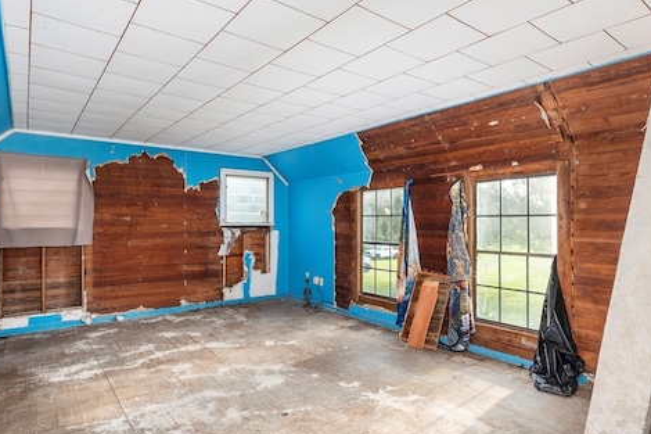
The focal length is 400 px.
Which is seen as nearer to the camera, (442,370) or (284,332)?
(442,370)

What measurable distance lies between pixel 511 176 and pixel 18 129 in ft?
19.2

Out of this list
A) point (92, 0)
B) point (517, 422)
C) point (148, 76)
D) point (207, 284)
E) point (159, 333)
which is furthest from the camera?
point (207, 284)

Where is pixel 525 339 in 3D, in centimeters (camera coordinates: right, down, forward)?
(198, 122, 396)

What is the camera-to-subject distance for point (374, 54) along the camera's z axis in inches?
115

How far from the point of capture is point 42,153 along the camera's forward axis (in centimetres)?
517

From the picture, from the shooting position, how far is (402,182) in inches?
211

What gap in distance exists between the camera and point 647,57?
2.87 m

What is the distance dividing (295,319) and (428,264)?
6.97ft

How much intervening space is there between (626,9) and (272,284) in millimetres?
6057

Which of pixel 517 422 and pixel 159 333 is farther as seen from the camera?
pixel 159 333

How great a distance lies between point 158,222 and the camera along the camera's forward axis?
19.6 ft

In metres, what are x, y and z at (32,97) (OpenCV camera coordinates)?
(-2.79, -1.12, 3.78)

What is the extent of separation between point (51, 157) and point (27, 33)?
3134 millimetres

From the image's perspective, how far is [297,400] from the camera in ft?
10.3

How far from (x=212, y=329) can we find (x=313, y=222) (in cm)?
251

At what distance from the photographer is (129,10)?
7.59 feet

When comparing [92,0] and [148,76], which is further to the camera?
[148,76]

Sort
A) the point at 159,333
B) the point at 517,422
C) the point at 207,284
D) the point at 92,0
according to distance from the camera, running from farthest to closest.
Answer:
the point at 207,284 > the point at 159,333 > the point at 517,422 > the point at 92,0

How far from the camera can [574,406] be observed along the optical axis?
3.06m

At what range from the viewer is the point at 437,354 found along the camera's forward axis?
4317mm

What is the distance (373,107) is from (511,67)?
1395mm

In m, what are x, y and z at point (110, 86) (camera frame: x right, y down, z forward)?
(-1.90, -1.14, 3.54)
